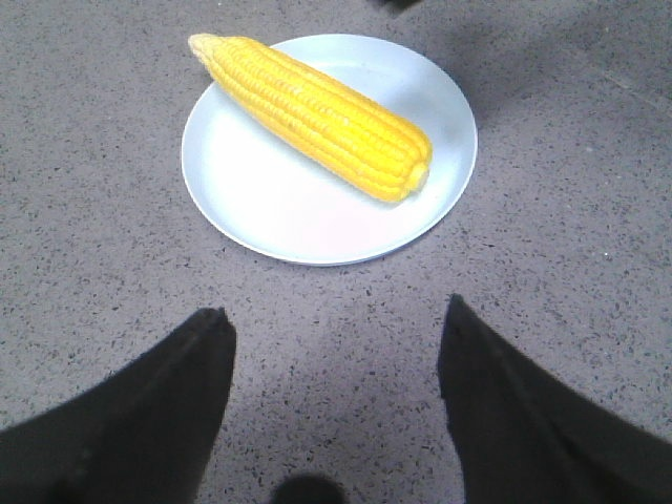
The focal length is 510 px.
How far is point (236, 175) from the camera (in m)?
0.329
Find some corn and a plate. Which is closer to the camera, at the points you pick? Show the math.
Corn: at (370, 146), depth: about 27.9 cm
Plate: at (280, 205), depth: about 31.6 cm
Depths: 27.9 < 31.6
Closer to the camera: corn
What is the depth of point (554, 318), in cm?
27.3
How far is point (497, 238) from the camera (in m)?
0.300
